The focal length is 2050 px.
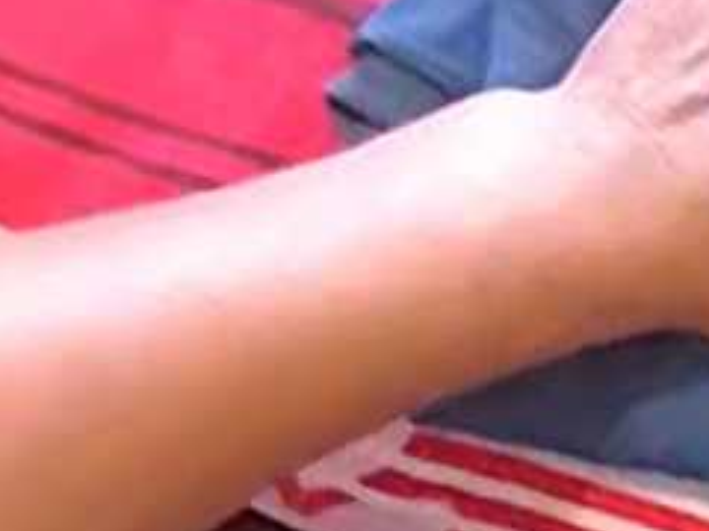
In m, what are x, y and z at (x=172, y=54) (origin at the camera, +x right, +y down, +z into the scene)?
(-0.043, -0.051, 0.500)

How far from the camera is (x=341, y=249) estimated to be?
0.39 metres

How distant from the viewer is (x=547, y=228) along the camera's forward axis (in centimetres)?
40.1

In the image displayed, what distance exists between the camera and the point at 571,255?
40.2 cm

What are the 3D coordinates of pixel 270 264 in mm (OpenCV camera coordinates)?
(-15, 0, 383)

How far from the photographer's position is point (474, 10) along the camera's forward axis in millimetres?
469

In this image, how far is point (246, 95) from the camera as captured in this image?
1.619ft

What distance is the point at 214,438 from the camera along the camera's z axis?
38.2cm

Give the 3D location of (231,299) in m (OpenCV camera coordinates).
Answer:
(-0.022, 0.006, 0.376)

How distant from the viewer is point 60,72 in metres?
0.51

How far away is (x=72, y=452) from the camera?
0.36 metres

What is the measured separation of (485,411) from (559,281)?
0.188 ft

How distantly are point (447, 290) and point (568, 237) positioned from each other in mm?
28

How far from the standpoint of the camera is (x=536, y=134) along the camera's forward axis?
0.42 m
